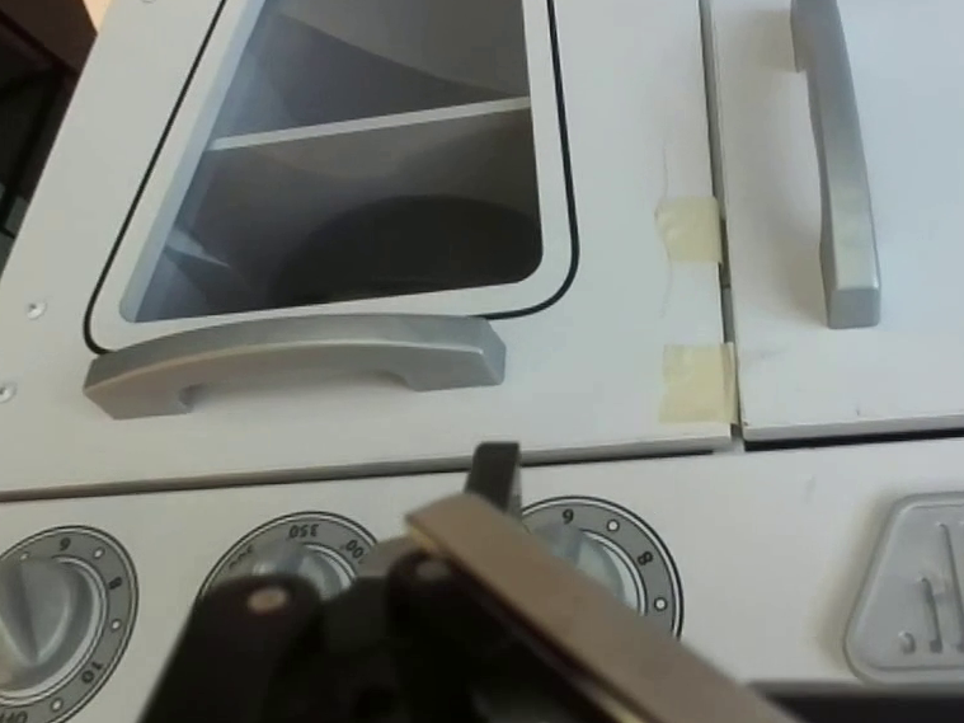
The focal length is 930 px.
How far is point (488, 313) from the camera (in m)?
0.272
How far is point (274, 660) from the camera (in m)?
0.091
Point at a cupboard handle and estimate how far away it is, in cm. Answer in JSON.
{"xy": [838, 151], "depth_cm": 24.5}
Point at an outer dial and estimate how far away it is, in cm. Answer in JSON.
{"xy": [22, 621], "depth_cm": 24.1}
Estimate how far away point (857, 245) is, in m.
0.236
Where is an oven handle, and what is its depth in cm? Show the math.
Pixel: (295, 360)
Endpoints: (85, 378), (501, 340)
Size in pixels = √((501 − 85)² + (378 − 340)²) = 418 px
True size ≈ 12.0 cm
Depth = focal length × true size / size in pixels = 930 × 12.0 / 418 = 26.7 cm
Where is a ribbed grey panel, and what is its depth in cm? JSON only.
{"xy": [960, 596], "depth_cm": 20.8}
